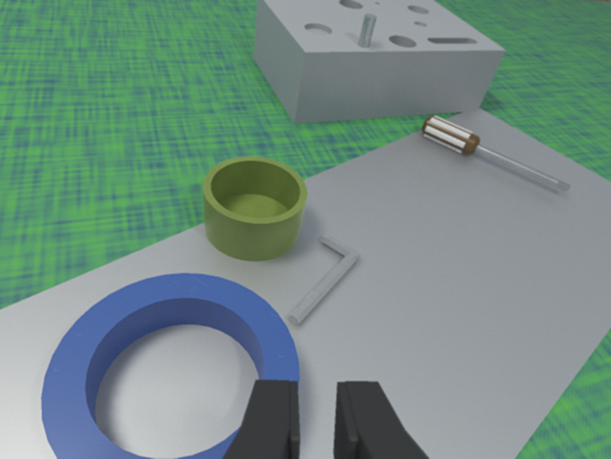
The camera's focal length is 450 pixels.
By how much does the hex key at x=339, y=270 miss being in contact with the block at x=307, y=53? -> about 14.3 cm
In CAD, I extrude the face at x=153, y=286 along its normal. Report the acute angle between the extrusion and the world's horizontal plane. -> about 90 degrees
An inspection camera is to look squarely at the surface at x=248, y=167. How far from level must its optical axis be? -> about 0 degrees
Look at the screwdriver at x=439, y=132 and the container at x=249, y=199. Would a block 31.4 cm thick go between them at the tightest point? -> no
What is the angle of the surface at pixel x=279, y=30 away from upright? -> about 0 degrees
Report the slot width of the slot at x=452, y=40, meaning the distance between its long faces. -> about 1.4 cm
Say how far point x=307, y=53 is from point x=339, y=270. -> about 18.7 cm
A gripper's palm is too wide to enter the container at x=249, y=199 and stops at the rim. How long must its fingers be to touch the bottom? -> about 2.9 cm
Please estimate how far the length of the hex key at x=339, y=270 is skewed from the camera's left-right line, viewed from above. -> about 55 degrees
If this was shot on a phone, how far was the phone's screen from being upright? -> about 44 degrees
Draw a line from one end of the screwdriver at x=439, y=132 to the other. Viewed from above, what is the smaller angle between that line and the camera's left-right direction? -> about 34 degrees
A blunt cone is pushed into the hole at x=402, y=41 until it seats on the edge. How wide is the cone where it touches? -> about 2.6 cm
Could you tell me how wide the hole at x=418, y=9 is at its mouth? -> about 2.4 cm
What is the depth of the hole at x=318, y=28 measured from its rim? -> about 0.5 cm
